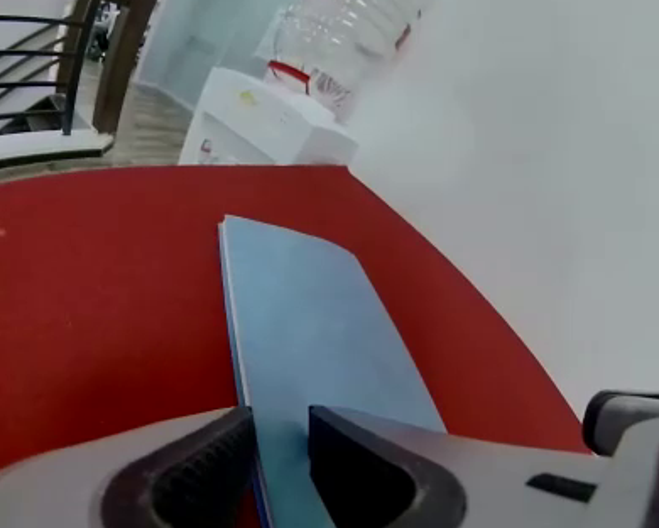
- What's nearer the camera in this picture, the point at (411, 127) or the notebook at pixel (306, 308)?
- The notebook at pixel (306, 308).
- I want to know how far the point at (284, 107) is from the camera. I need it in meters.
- 0.425 meters.
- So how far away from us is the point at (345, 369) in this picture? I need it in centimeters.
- 15.1 centimeters.
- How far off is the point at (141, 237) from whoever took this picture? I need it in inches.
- 5.3 inches.
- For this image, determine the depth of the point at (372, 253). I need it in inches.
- 13.7 inches.
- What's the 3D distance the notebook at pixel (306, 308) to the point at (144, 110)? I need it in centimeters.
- 328.2 centimeters.
